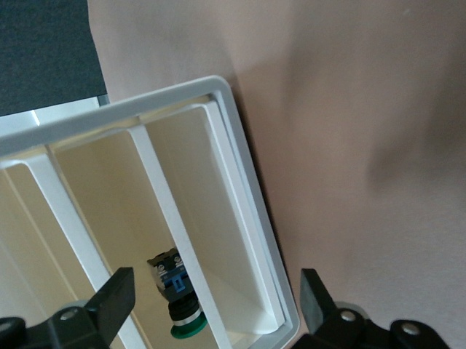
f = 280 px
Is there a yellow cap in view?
No.
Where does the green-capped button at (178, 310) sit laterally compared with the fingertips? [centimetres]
Left 4.6 cm.
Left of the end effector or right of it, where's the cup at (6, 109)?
No cup in this image.
